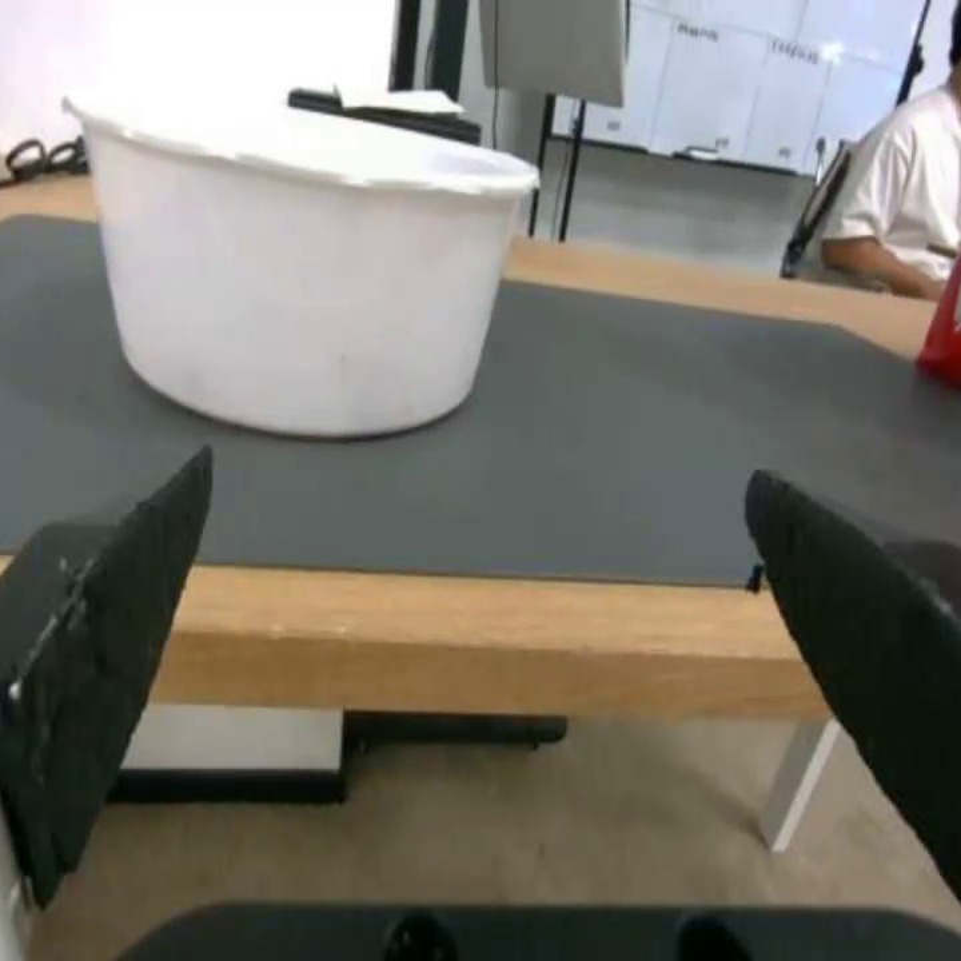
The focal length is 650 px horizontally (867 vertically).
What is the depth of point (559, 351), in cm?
47.2
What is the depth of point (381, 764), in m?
1.23
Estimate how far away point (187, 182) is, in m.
0.25
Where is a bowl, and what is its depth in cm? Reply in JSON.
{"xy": [300, 282], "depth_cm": 26.2}
